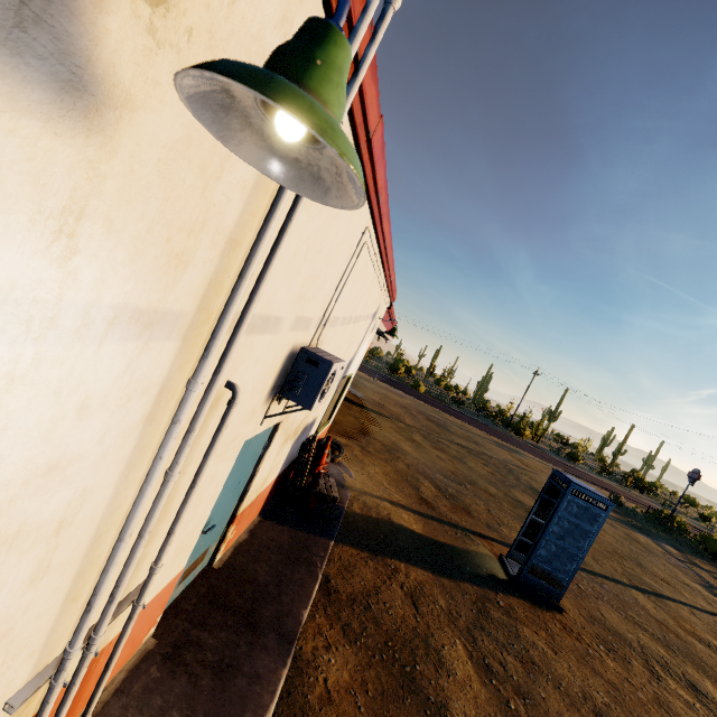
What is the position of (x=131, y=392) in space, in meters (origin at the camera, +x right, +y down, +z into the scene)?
(-0.99, 0.15, 1.56)

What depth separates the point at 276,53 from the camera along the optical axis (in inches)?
29.5

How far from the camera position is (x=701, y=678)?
26.5 ft

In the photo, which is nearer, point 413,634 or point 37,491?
point 37,491

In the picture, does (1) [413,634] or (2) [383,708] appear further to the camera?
(1) [413,634]

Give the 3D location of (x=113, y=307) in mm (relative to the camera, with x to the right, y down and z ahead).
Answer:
(-856, -178, 1254)

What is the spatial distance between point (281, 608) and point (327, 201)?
5.20 meters

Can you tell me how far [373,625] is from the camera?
5.08m

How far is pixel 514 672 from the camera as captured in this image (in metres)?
5.48

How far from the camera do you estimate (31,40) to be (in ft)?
2.43

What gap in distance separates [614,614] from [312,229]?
12033mm

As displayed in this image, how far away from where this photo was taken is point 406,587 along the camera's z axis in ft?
20.5

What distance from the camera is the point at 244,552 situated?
5230mm

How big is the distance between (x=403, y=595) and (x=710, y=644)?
35.0 ft

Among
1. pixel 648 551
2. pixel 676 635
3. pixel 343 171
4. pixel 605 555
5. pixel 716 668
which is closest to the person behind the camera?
pixel 343 171

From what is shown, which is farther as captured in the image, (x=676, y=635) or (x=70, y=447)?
(x=676, y=635)

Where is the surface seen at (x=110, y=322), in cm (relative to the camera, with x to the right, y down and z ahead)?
(-88, -13, 127)

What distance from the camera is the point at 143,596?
252 cm

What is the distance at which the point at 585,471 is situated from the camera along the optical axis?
39.9 metres

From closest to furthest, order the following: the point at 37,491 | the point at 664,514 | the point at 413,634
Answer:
the point at 37,491, the point at 413,634, the point at 664,514

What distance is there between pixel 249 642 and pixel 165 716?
1051 millimetres

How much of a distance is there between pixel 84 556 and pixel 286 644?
3.34 meters

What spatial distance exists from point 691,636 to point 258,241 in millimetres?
15300
